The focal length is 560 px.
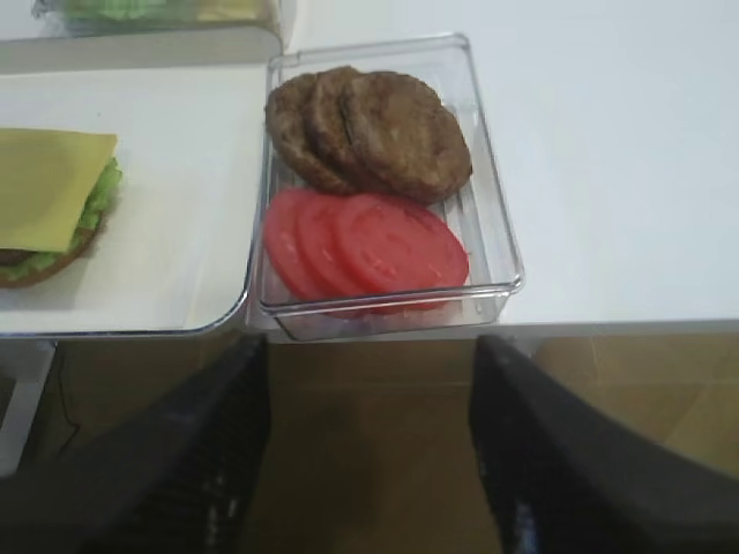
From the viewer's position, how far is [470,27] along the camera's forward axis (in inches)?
17.78

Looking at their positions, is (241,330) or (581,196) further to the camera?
(581,196)

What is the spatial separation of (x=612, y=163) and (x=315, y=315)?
0.732ft

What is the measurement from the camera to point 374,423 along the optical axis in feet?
3.743

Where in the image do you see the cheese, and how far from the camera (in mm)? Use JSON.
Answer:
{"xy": [51, 174], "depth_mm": 340}

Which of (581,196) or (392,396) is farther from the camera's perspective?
(392,396)

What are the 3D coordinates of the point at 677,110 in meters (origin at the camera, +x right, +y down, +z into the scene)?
(0.209, -0.103, 0.390)

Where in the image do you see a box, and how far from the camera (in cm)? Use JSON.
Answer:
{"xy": [370, 174], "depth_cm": 32.3}

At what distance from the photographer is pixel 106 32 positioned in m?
0.437

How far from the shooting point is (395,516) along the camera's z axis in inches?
41.45

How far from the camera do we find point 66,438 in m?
1.140

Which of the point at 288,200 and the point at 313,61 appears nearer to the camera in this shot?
the point at 288,200

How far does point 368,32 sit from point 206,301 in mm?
260

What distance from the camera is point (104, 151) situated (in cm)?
35.5

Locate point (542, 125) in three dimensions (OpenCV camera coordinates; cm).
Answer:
(11.7, -9.3, 39.2)

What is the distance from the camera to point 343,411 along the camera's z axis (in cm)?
115.8

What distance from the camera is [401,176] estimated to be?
319 millimetres

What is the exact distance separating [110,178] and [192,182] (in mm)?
50

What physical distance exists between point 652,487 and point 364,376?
115.6 centimetres
